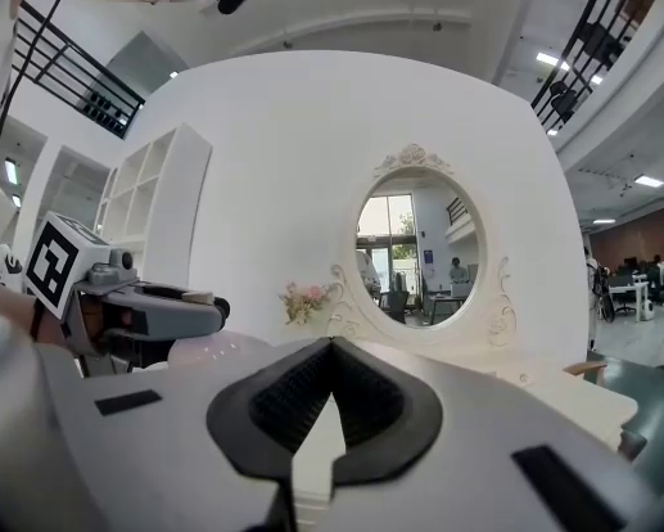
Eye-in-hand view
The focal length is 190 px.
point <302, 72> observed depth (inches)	34.1
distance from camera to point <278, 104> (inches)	33.9
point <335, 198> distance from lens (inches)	28.1
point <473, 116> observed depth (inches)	24.1
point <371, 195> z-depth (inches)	27.4
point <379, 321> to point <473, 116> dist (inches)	38.8
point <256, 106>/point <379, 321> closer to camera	point <379, 321>
